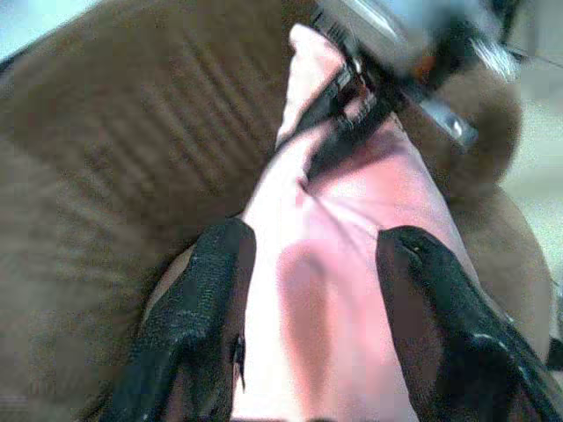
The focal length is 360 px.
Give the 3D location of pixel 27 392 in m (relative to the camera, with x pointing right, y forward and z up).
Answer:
(-0.335, 0.470, -0.238)

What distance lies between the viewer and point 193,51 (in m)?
0.528

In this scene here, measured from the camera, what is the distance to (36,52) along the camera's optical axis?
0.531m

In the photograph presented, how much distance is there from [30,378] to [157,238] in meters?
0.260

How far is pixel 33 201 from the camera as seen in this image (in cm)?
51.0

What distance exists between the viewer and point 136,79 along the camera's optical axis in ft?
1.736

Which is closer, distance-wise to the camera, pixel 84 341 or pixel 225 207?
pixel 84 341

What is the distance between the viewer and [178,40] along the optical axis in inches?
20.64

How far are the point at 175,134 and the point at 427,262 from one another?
0.543m

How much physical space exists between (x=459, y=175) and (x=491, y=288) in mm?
159

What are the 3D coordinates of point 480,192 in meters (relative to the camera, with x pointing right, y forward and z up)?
(0.291, 0.528, 0.027)

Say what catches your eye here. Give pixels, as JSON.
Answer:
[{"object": "pink fabric", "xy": [326, 290]}]

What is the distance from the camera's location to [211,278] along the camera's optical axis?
69mm

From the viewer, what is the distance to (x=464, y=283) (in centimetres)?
6.9

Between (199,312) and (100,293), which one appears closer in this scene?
(199,312)

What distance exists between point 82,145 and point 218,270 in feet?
1.809

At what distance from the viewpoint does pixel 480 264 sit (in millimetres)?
494
